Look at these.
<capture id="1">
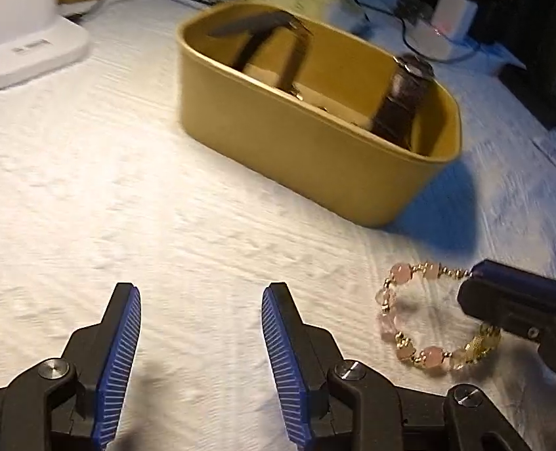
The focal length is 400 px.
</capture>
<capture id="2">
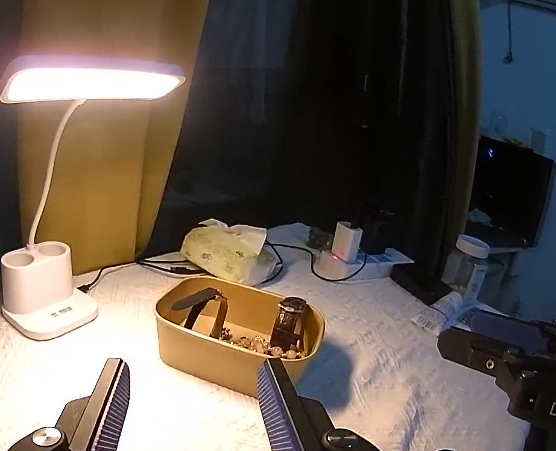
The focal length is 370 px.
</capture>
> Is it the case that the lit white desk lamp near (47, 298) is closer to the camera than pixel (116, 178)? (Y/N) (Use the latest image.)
Y.
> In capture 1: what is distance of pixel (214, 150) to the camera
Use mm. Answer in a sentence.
Relative to the camera, pixel (214, 150) sits at a depth of 223 millimeters.
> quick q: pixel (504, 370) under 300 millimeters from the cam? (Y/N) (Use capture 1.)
Y.
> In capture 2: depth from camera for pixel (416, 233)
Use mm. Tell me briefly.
In camera coordinates, pixel (416, 233) has a depth of 1156 millimeters.
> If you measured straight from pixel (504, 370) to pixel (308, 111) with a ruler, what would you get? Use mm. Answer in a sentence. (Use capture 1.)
Taking depth into account, pixel (504, 370) and pixel (308, 111) are 167 millimeters apart.
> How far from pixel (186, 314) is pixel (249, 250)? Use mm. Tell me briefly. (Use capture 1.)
The distance separating pixel (249, 250) and pixel (186, 314) is roughly 44 millimeters.
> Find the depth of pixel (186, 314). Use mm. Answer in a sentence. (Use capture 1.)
Relative to the camera, pixel (186, 314) sits at a depth of 155 millimeters.
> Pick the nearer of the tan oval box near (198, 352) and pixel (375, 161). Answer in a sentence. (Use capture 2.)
Of pixel (375, 161) and the tan oval box near (198, 352), the one nearer the lens is the tan oval box near (198, 352).
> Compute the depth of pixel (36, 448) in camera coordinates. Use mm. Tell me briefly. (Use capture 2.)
Pixel (36, 448) has a depth from the camera of 57 millimeters.
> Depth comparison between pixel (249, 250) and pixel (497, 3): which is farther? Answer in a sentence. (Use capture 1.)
When pixel (249, 250) and pixel (497, 3) are compared by camera distance, the farther is pixel (497, 3).
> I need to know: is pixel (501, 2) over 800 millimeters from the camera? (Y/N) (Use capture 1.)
N.
